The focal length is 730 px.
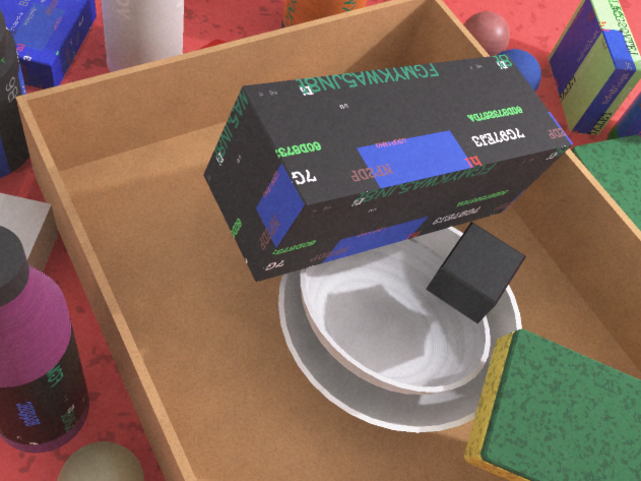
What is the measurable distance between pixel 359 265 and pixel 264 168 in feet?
0.44

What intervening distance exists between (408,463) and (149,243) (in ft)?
0.68

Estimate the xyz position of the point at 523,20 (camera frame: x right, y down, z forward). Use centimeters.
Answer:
(17.9, -19.3, 65.3)

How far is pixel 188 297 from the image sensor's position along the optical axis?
0.45m

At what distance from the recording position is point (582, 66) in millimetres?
573

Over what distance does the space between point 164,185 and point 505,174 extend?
0.723 ft

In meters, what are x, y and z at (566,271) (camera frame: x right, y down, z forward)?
(0.167, 0.021, 0.505)

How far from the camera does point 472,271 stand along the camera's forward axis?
1.333ft

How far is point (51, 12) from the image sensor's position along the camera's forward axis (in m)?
0.52

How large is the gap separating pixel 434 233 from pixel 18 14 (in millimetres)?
331

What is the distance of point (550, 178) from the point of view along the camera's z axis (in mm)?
488

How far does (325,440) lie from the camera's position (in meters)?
0.41

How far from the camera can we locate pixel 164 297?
0.44 m

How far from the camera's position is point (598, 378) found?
1.272 feet

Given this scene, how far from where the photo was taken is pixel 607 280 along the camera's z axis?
0.47 m

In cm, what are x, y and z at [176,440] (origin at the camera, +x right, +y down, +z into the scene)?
(-6.5, 9.0, 32.8)
